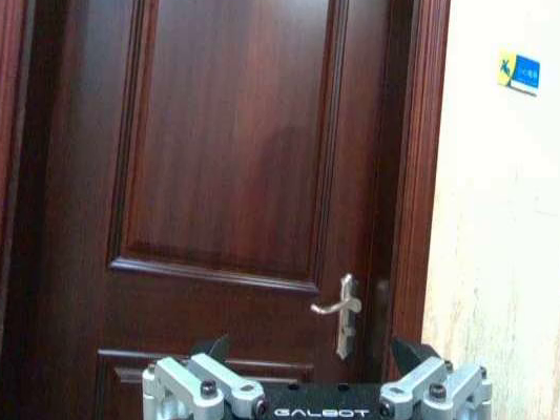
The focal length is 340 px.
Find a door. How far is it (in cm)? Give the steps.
Position in the image: (235, 155)
Endpoints: (44, 215), (372, 239)
Size in pixels = sqrt((372 - 44)^2 + (239 - 215)^2) = 329 px
Real size ≈ 68.5 cm
Distance from the camera = focal length * real size / size in pixels = 340 * 68.5 / 329 = 70.8 cm
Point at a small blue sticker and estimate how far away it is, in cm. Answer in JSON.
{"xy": [518, 72], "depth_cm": 81.5}
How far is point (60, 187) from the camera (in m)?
0.66
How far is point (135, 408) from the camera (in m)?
0.69
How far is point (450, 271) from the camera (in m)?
0.77
